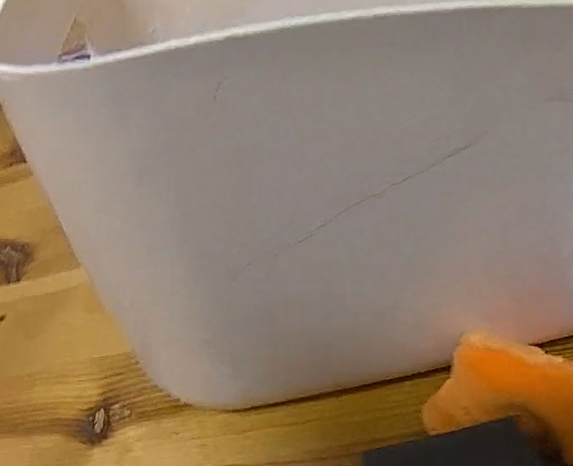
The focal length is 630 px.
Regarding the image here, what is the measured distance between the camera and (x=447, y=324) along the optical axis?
159 millimetres

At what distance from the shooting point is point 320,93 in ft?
0.347

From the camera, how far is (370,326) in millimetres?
155

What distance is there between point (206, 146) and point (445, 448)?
0.081m

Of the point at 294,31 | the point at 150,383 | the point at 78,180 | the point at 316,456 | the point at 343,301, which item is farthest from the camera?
the point at 150,383

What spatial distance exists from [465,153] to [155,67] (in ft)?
0.198

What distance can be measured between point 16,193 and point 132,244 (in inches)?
8.15

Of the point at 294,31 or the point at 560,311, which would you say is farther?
the point at 560,311

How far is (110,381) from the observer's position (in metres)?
0.203

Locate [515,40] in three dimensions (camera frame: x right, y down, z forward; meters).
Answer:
(0.038, -0.035, 0.102)

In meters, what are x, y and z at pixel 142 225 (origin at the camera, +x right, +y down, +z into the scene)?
(-0.029, -0.002, 0.124)

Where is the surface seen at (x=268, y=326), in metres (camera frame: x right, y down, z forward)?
(-0.004, 0.022, 0.149)

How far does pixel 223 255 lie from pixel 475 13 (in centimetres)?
6.9

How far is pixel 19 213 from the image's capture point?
0.946 ft

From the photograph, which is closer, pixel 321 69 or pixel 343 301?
pixel 321 69

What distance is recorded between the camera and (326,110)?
10.8 cm

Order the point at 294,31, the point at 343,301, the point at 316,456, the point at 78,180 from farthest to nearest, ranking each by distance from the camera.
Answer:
the point at 316,456 > the point at 343,301 > the point at 78,180 > the point at 294,31

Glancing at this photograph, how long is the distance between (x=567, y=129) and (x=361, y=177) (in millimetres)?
43

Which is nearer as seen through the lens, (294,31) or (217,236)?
(294,31)

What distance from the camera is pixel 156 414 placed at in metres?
0.190

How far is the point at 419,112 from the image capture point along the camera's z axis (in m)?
0.111

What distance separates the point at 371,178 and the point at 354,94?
0.020 metres

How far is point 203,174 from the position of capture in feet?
0.377
